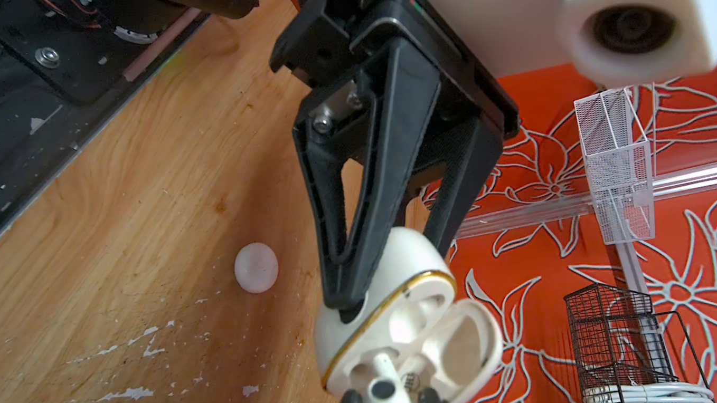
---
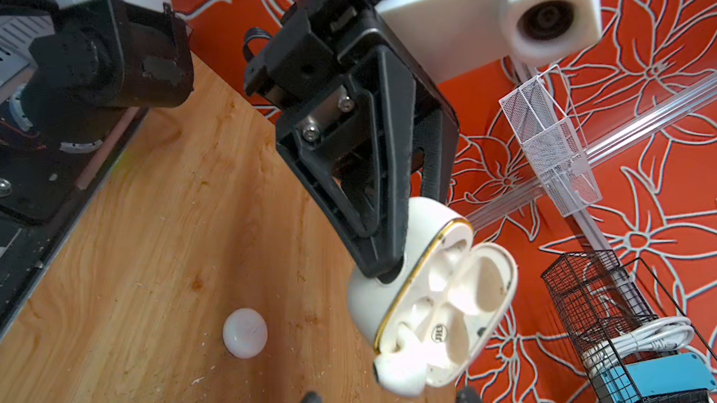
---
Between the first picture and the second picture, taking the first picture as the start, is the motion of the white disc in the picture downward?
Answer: Yes.
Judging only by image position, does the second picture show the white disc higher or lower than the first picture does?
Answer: Lower.
